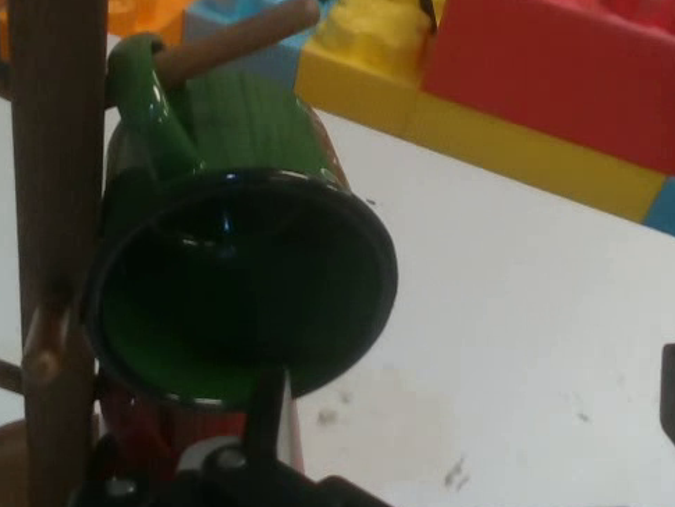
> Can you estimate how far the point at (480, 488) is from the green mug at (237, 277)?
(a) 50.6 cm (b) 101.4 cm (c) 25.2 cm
(c) 25.2 cm
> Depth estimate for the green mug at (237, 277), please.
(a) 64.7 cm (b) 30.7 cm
(b) 30.7 cm
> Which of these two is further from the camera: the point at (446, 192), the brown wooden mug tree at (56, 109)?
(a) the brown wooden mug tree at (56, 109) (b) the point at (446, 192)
(b) the point at (446, 192)
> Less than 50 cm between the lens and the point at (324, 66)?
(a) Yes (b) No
(b) No
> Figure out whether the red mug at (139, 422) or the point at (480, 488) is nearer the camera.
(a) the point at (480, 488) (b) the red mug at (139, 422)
(b) the red mug at (139, 422)
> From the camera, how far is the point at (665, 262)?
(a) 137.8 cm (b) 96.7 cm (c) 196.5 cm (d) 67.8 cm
(d) 67.8 cm
